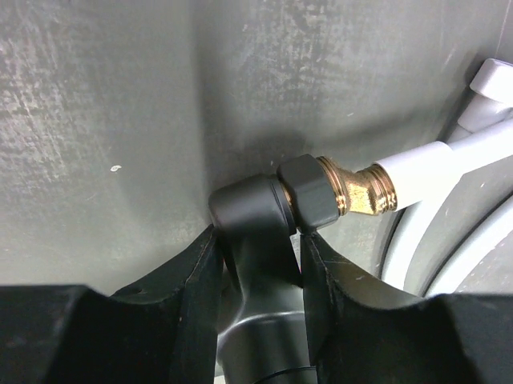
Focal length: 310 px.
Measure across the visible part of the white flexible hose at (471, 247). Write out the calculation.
True size: about 1.8 cm
Opposite edges: (464, 241), (483, 259)
Apparent size = sqrt((483 - 464)^2 + (259 - 241)^2) = 26 px
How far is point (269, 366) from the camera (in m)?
0.124
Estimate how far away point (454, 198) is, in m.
0.182
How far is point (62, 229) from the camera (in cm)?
13.3
